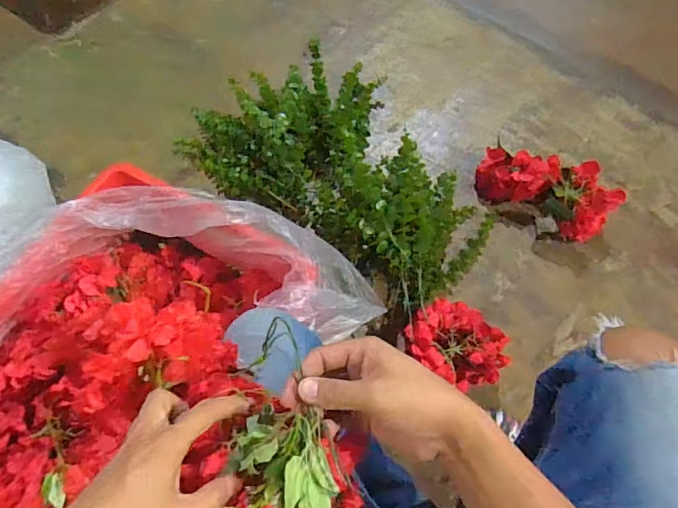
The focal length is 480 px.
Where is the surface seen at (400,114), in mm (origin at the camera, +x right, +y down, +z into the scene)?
(156, -359, 1244)

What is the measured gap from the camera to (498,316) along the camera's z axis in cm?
101.6

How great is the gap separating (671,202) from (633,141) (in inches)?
6.56

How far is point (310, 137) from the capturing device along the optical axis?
44.36 inches

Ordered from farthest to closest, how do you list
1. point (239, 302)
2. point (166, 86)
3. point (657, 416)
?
point (166, 86) → point (239, 302) → point (657, 416)

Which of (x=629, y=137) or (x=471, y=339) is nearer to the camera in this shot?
(x=471, y=339)

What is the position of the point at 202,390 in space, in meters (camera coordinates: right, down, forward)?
(-0.129, 0.129, 0.454)

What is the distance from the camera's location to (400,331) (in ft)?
3.281

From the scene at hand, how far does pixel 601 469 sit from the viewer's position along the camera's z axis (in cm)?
44.6

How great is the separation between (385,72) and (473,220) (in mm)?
505

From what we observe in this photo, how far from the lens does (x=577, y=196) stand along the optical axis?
105.2 cm

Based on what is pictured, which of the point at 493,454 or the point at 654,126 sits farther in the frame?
the point at 654,126

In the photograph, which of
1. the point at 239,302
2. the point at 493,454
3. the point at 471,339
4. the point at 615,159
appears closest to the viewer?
the point at 493,454

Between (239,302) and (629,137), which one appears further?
(629,137)

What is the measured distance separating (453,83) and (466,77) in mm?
49

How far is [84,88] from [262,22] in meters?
0.553

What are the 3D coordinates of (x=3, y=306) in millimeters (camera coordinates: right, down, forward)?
(-502, 79, 707)

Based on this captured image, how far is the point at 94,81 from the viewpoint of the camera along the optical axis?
1.330m

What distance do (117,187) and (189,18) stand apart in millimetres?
898

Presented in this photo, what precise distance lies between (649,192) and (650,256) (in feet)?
0.513

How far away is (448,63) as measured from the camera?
134.5cm

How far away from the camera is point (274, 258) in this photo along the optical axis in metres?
0.725

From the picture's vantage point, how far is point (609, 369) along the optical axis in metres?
0.490
